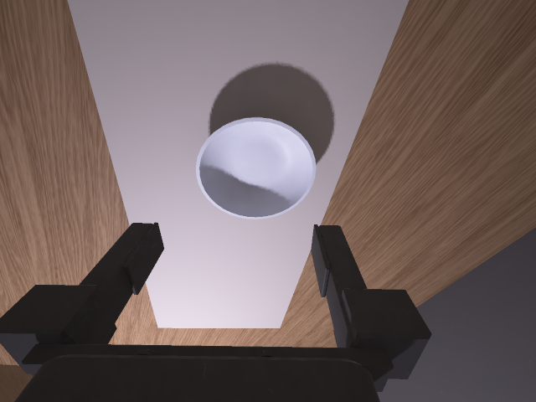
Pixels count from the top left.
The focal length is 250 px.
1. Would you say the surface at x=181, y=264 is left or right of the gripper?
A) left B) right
A
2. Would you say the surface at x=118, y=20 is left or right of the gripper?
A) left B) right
A
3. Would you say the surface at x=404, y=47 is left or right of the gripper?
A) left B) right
B
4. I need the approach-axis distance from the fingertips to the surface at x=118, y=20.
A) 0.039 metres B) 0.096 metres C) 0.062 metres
B
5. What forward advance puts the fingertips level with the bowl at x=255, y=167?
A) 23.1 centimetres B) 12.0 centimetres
B
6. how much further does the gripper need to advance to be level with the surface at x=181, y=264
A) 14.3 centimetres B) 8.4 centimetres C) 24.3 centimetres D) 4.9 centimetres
A
